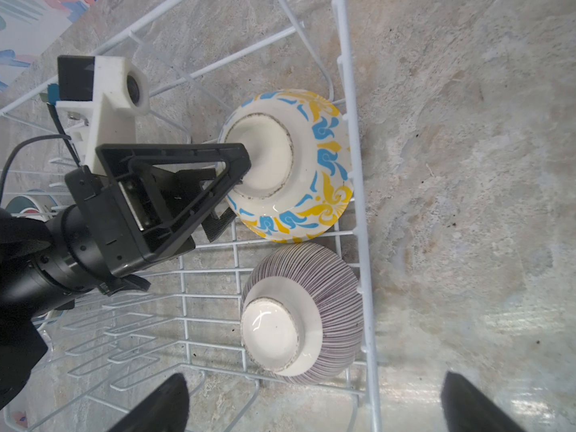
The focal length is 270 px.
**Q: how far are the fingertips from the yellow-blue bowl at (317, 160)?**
~129 millimetres

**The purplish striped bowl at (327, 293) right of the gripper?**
yes

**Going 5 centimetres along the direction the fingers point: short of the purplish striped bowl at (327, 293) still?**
yes

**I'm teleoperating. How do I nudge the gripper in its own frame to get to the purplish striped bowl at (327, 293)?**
right: 10 millimetres, then down: 34 millimetres, then forward: 92 millimetres

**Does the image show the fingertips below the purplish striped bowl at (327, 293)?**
yes

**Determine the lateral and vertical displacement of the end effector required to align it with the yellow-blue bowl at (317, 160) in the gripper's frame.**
right: 3 millimetres, then up: 47 millimetres

